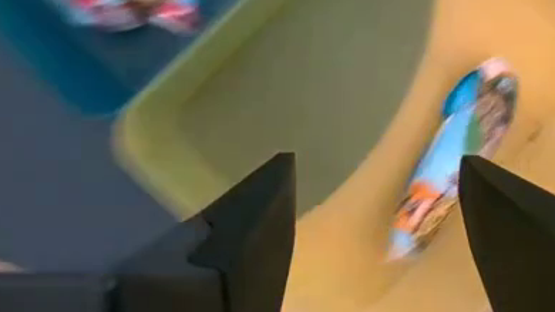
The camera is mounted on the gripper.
[request] From the camera's perspective, if the gripper moves sideways to knock the wrapper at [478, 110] aside, is the gripper side farthest from the wrapper its left or right?
[reply] left
[request] To get farther from the wrapper, which way should the gripper slide sideways in the camera's view, right or left?
[reply] left
